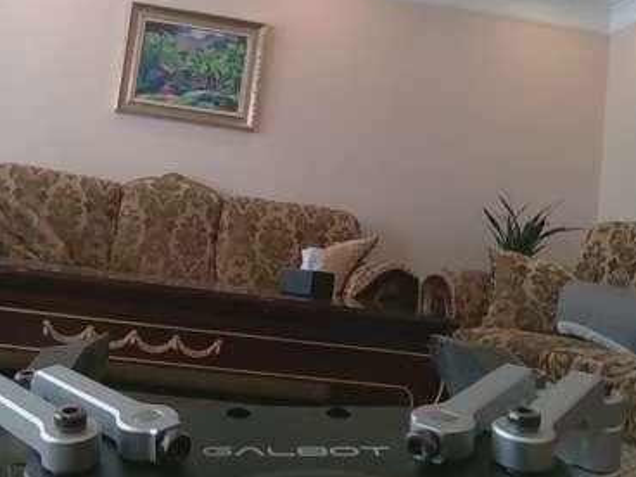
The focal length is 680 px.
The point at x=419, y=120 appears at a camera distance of 3.97 metres.
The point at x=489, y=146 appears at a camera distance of 4.06 metres.
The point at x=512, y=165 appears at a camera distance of 4.09 metres.
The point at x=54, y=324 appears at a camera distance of 1.60 metres.
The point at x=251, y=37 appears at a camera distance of 3.76 metres.
